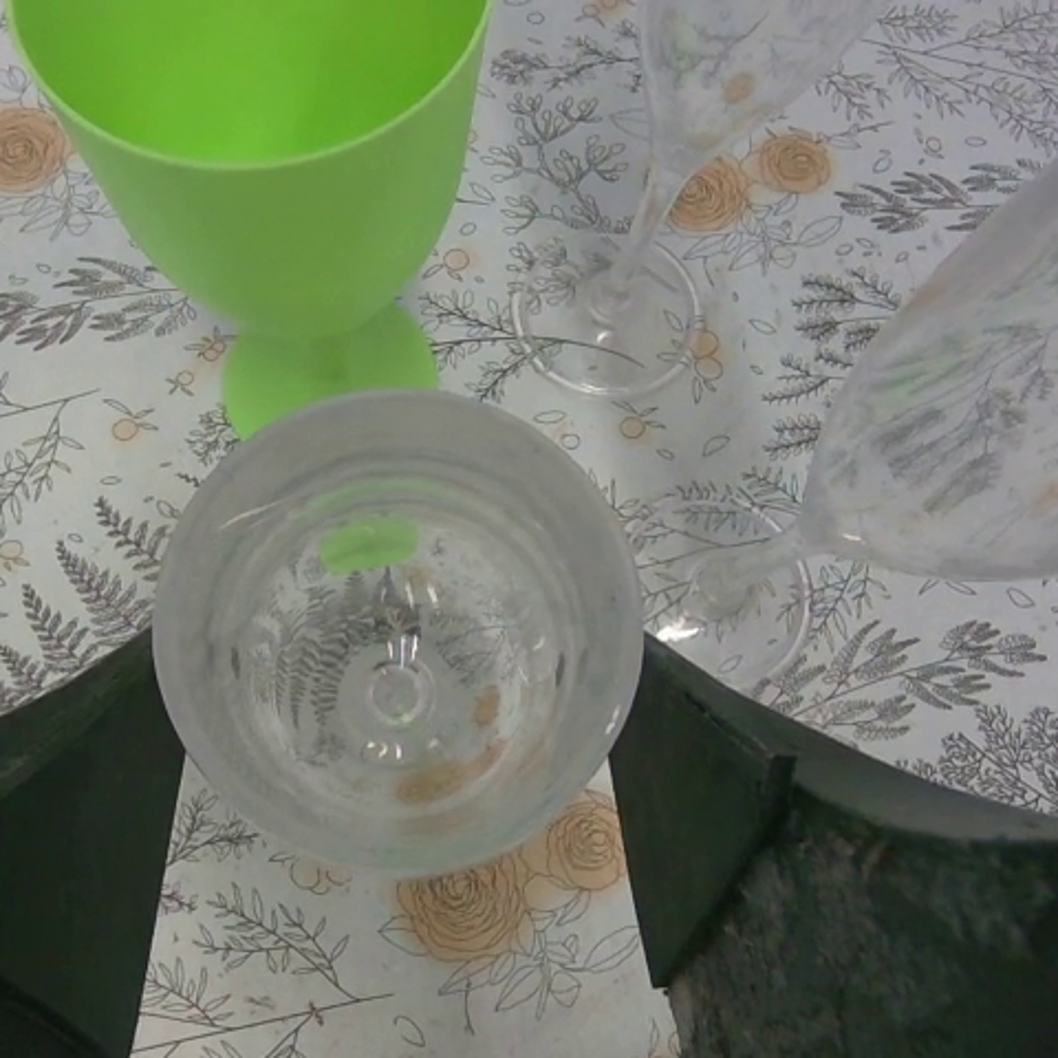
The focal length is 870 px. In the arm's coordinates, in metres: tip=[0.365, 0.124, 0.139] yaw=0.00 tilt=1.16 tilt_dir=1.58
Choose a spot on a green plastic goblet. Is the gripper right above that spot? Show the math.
Green plastic goblet: pixel (230, 111)
Spot straight below the gripper: (398, 648)
Gap right in the picture ≈ -0.042 m
Gap up in the picture ≈ 0.135 m
Picture right, in the arm's axes = (cos(yaw), sin(yaw)) = (cos(0.00), sin(0.00)) = (1.000, 0.000)
Picture up, in the arm's axes = (-sin(yaw), cos(yaw)) = (0.000, 1.000)
Move = gap right × picture right + gap up × picture up = -0.042 × (1.000, 0.000) + 0.135 × (0.000, 1.000) = (-0.042, 0.135) m
New position = tip + move = (0.365, 0.124) + (-0.042, 0.135) = (0.323, 0.259) m
Length of the move = √((-0.042)² + 0.135²) = 0.141 m
Lined up (within 0.02 m)? 0.141 ≥ 0.02, so no
